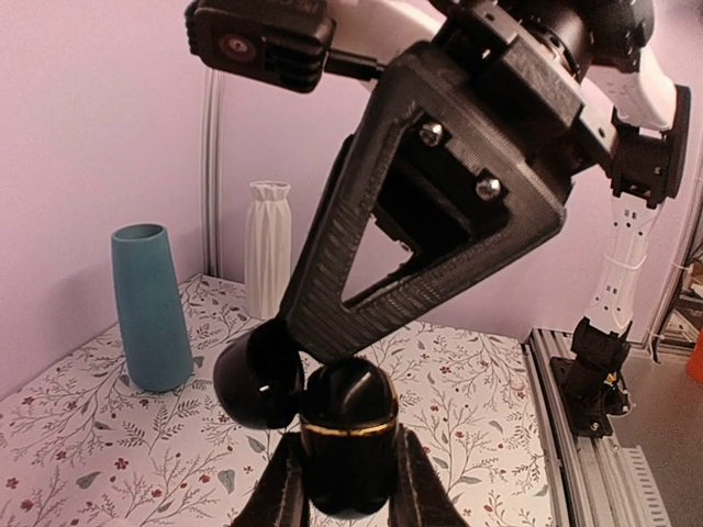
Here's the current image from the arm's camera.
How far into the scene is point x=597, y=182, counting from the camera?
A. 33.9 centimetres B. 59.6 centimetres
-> B.
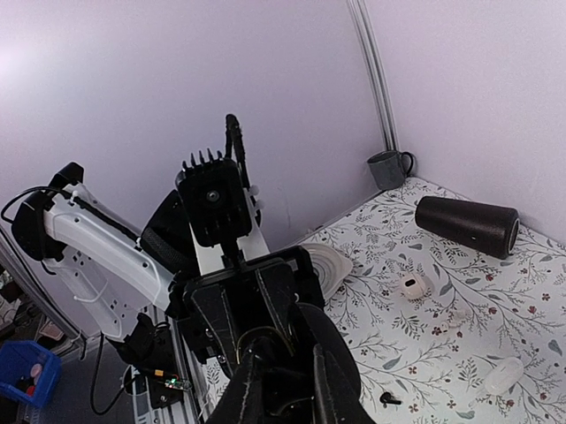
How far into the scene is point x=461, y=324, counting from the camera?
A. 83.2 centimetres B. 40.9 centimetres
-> B.
